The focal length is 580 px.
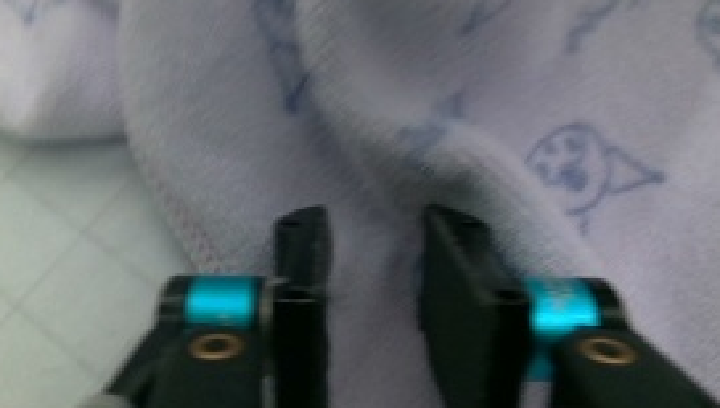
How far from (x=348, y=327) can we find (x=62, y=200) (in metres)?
0.070

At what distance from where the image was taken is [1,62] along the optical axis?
0.439 ft

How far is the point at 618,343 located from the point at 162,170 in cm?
7.6

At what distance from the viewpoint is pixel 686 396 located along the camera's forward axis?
0.065 m

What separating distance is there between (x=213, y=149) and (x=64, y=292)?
0.044 meters

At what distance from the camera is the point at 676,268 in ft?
0.328

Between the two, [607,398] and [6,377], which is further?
[6,377]

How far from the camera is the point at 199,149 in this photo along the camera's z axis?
10.2cm

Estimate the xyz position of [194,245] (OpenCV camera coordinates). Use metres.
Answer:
(-0.028, 0.007, 0.096)

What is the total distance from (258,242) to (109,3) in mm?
66

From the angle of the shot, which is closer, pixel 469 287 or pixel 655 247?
pixel 469 287

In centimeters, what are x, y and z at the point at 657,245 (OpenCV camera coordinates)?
(5.1, 0.7, 10.2)

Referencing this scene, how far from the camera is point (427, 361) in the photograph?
0.303 ft

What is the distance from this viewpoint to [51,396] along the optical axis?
102 millimetres

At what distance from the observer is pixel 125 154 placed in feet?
0.363

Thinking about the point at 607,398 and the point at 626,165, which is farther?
the point at 626,165

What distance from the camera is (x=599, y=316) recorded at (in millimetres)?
80
